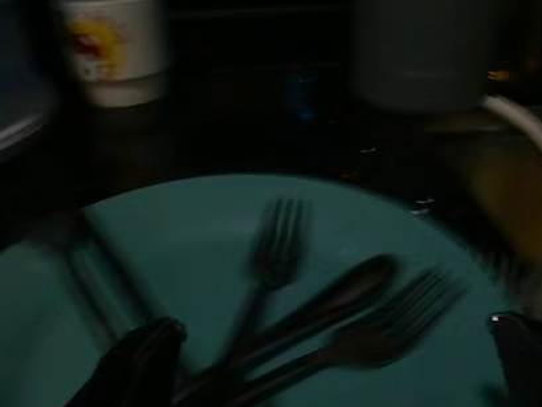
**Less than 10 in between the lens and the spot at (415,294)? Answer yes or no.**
Yes

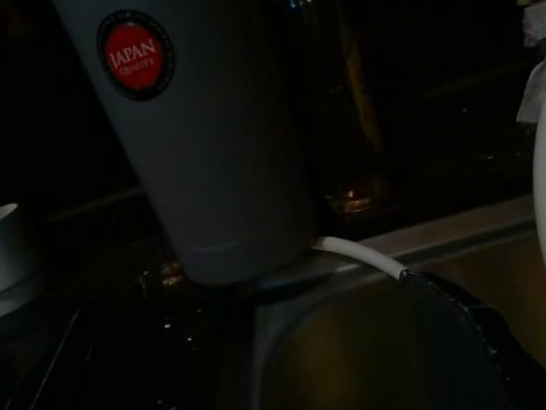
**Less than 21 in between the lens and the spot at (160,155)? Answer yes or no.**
Yes

